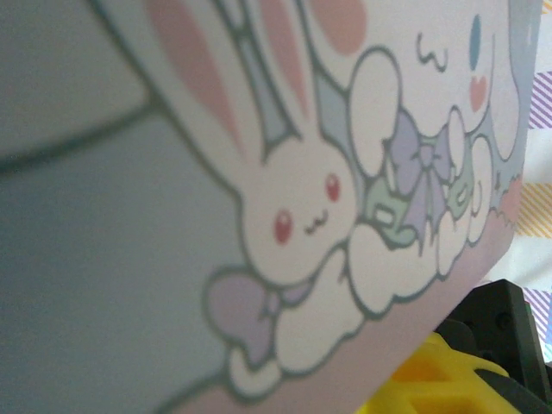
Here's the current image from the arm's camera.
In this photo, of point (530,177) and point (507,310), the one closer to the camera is point (507,310).
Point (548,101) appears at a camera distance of 532 millimetres.
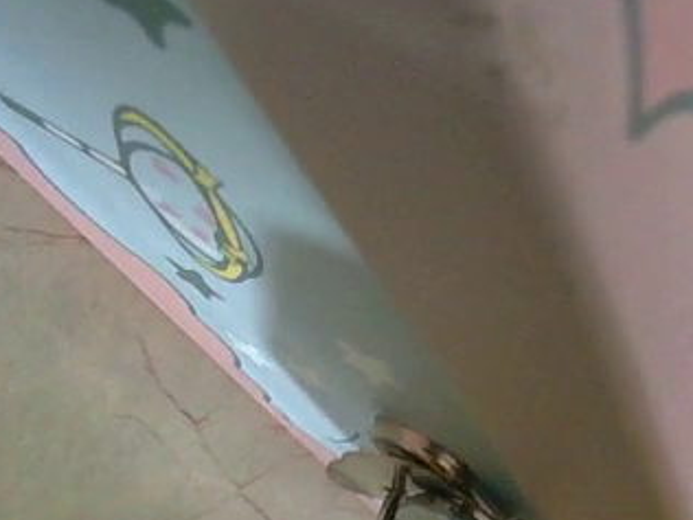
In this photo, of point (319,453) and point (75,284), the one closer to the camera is point (75,284).
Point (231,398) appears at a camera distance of 120 millimetres.
